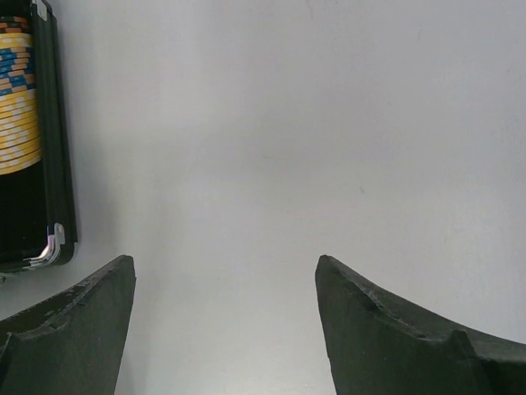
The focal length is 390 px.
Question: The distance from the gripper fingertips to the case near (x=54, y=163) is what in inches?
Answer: That's about 7.2 inches.

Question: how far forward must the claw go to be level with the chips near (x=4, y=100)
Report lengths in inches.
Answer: Roughly 6.1 inches.

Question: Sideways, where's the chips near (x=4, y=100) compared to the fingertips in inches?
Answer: About 6.1 inches left.

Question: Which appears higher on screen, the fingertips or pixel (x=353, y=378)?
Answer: The fingertips are higher in the camera image.

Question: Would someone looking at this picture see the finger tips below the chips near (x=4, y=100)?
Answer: Yes.

